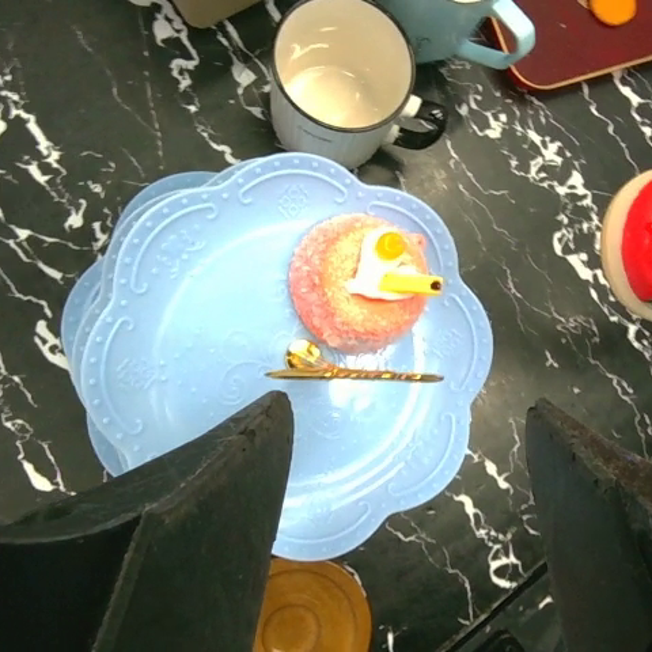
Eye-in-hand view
<question>Reading the picture as a north-up map, is the white mug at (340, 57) further north than the pink toy cake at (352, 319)?</question>
<answer>Yes.</answer>
<question>If the gripper swept sideways toward the white mug, which of its sides, right or left, would the gripper reach last, as seen from the camera?</question>
<answer>Left.</answer>
<question>If the white mug and the pink toy cake were slid sideways until both sat on one line of sight from the camera, which would be hidden behind the other, the pink toy cake or the white mug?</question>
<answer>The white mug.</answer>
<question>If the gripper was sweeping leftward in the camera view to line up with the white mug and stopped now, which describes its error, overshot or stopped short?</question>
<answer>Stopped short.</answer>
